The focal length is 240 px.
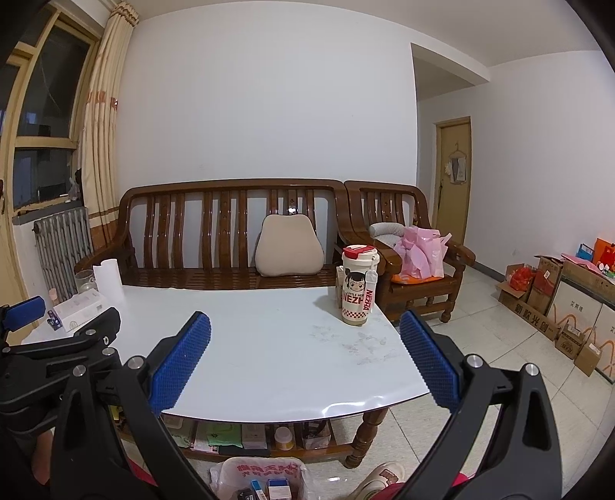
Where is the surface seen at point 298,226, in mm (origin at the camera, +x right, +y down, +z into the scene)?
(-61, -126, 1484)

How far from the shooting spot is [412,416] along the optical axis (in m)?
0.707

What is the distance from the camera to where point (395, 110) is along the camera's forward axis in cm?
156.2

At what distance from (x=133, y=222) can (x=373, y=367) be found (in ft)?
5.860

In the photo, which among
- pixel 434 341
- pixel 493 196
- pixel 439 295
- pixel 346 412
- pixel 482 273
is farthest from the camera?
pixel 482 273

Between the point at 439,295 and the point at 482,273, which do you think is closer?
the point at 439,295

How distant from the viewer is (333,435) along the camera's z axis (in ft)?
1.730

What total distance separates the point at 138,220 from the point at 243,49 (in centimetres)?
148.8

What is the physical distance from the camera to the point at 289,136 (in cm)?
150.1

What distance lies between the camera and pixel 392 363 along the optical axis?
421mm

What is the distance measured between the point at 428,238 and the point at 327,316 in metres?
0.921

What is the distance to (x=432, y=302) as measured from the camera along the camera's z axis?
4.429 ft

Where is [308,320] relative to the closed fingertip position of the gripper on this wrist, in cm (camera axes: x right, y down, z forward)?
(-0.1, 15.1, 45.6)

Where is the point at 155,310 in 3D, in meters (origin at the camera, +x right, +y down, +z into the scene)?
(-0.440, 0.184, 0.560)

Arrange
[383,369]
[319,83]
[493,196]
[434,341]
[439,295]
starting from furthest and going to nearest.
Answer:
[493,196] > [319,83] > [439,295] > [383,369] > [434,341]

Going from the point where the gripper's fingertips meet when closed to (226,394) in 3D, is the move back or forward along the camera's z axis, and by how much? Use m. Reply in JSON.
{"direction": "forward", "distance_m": 0.211}

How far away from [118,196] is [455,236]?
371.1 cm

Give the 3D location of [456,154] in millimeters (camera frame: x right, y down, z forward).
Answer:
(2001, -1238, 2551)

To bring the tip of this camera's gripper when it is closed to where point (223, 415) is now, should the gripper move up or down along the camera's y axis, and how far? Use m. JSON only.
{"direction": "down", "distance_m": 0.239}

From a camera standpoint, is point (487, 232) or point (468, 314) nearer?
point (468, 314)

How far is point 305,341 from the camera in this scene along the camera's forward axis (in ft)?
1.644

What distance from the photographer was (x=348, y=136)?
5.141 ft

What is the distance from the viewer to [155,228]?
1.435 meters

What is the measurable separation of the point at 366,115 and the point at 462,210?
6.495ft

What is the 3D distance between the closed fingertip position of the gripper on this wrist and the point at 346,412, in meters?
0.307

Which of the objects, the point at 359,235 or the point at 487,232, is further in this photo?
the point at 487,232

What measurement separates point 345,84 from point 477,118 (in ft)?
6.119
